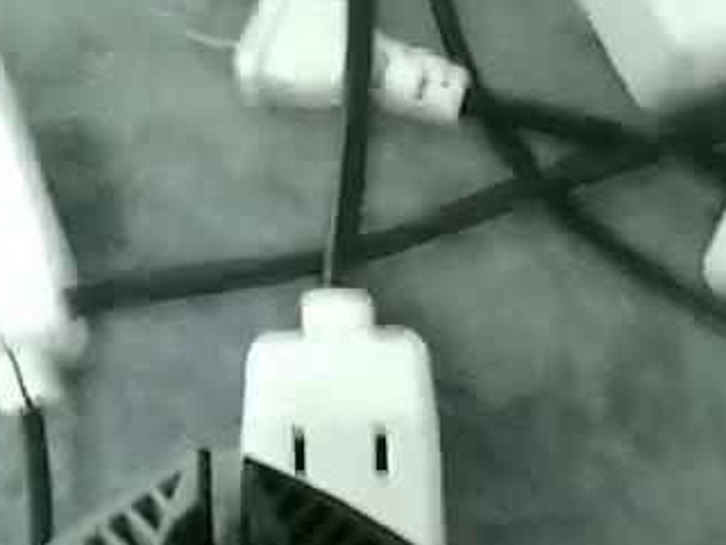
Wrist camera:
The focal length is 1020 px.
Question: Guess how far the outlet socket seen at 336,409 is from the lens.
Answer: Around 15.2 centimeters.

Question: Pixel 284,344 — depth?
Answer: Around 15.7 centimeters.

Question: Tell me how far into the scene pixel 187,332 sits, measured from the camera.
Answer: Around 17.6 centimeters.

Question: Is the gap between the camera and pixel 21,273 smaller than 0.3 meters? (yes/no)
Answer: Yes.

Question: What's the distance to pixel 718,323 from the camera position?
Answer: Around 17.8 centimeters.

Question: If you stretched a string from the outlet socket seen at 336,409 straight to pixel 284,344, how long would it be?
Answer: Around 1.3 centimeters.

